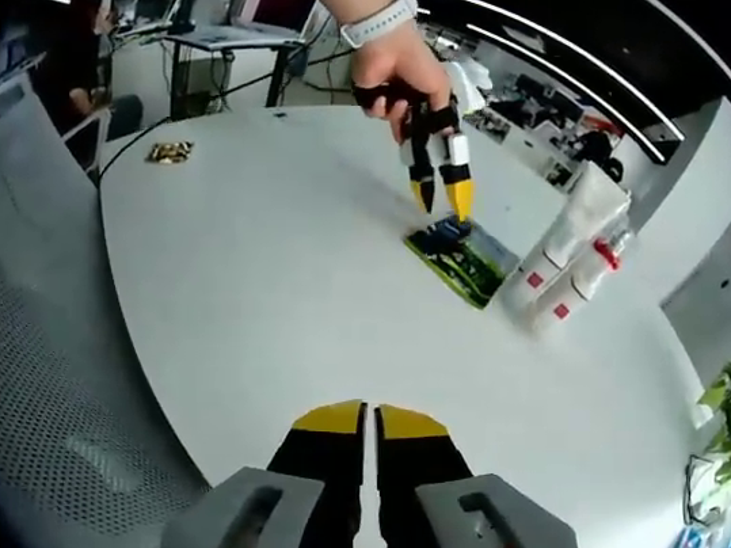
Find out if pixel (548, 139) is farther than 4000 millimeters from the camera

nope

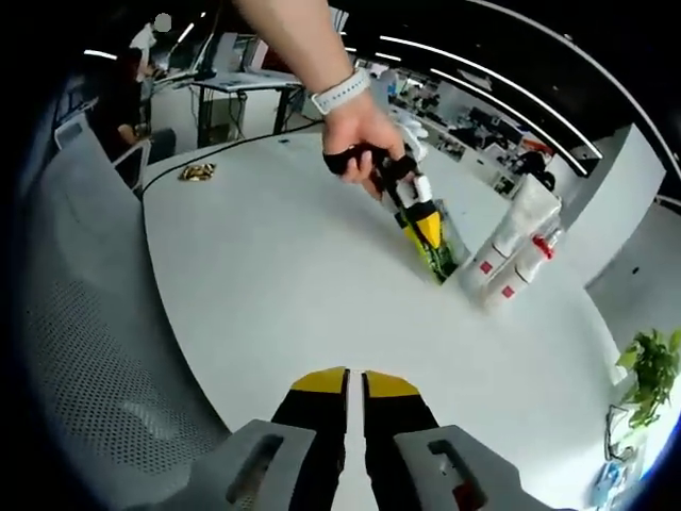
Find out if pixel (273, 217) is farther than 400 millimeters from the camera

nope

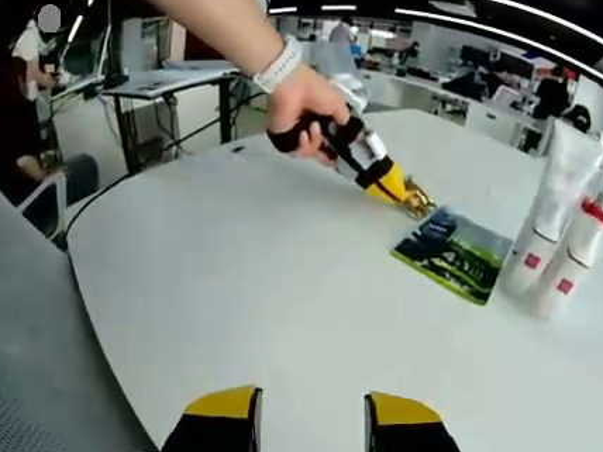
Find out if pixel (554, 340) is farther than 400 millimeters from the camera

nope

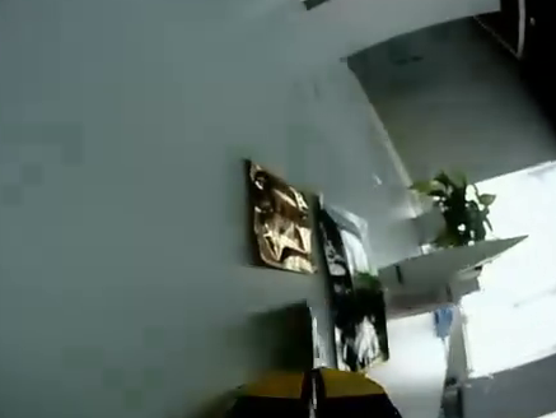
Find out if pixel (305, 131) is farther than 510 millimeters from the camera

nope

